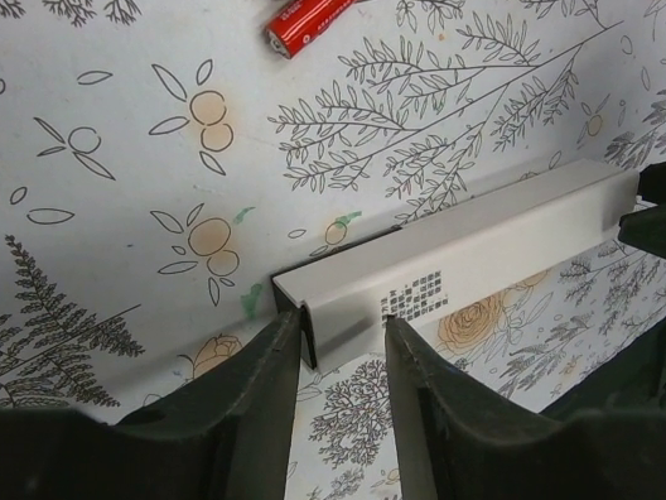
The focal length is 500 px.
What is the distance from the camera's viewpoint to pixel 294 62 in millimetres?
139

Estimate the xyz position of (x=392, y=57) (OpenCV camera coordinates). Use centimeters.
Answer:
(1.9, -5.9, 15.4)

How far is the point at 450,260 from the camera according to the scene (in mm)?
162

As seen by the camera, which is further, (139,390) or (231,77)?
(139,390)

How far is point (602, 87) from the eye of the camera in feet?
0.678

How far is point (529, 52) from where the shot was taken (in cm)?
18.0

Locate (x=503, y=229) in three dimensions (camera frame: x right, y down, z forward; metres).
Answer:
(0.059, -0.007, 0.170)

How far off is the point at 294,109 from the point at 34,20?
0.065m

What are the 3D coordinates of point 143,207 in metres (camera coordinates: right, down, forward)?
(-0.051, -0.011, 0.134)

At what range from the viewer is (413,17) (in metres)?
0.152

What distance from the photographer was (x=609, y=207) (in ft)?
0.641

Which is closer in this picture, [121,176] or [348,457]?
[121,176]

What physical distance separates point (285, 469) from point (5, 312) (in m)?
0.082

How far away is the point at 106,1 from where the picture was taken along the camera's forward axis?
0.114 metres

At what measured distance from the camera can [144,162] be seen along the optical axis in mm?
130

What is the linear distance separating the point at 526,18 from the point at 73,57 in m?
0.145

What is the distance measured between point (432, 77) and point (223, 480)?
0.460 ft

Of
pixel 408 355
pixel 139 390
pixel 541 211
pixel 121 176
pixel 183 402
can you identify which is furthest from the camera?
pixel 541 211

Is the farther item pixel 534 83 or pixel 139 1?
pixel 534 83

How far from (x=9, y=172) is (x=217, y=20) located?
61 millimetres

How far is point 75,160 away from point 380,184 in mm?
92

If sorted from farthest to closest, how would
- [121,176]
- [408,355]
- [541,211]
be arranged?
[541,211], [121,176], [408,355]

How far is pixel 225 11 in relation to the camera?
126 mm
